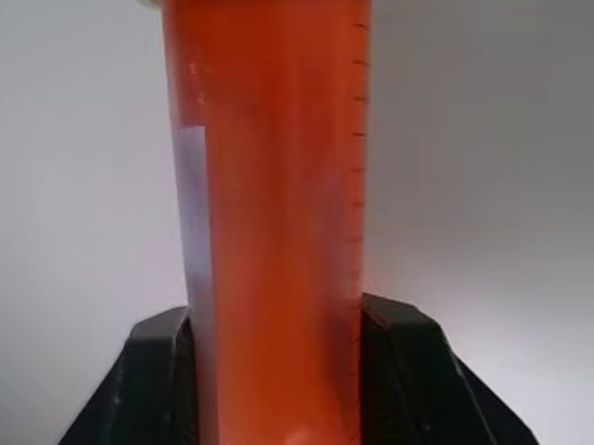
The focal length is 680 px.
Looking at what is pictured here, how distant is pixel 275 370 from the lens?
0.287ft

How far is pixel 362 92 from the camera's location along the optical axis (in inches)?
3.49

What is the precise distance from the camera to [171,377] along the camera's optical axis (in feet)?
0.25

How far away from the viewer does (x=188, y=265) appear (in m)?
0.09

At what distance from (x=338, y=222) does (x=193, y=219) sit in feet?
0.06

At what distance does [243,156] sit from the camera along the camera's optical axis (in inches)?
3.26

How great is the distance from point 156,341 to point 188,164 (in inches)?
0.92

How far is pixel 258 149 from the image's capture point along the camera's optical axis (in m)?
0.08

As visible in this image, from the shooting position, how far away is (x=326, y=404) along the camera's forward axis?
9.0 centimetres

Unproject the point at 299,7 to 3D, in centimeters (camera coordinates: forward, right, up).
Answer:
(7.8, 0.0, 2.4)

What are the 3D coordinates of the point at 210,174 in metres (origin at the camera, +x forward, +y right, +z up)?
(0.085, -0.011, 0.006)

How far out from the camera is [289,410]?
0.290ft

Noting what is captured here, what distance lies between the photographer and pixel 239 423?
0.09m

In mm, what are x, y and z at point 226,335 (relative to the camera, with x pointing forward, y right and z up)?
(88, -9, -15)

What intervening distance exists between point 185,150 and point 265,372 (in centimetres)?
3.1
